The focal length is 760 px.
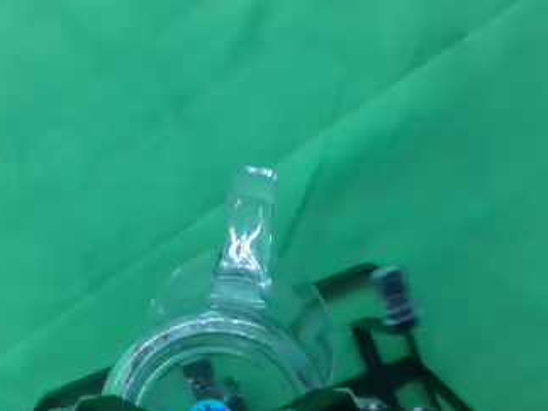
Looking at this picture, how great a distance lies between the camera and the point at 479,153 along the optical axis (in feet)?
1.352

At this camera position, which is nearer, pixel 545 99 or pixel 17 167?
pixel 17 167

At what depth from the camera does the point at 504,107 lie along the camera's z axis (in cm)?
41.2

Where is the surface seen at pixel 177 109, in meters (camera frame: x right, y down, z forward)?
(-0.050, -0.050, 0.394)

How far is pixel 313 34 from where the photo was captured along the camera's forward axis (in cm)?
39.9

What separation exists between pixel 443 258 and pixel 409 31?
4.77 inches

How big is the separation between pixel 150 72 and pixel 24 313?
141mm

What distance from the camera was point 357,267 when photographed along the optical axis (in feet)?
1.342

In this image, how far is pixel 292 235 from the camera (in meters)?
0.404

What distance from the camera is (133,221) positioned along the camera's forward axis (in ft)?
1.298

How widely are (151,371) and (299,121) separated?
0.213 metres

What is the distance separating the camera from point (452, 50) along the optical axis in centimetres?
40.7

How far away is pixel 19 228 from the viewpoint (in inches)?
15.33

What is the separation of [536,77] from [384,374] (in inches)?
6.92

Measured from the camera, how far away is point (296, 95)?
1.314 feet

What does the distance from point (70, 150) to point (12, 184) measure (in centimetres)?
3.4

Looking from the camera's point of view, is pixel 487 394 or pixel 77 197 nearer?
pixel 77 197

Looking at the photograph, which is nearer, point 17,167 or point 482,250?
point 17,167

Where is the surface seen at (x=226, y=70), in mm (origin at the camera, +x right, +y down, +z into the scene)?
(-25, -70, 396)

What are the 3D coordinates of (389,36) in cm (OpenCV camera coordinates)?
(6.0, -8.8, 40.4)

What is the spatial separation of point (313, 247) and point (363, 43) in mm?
110
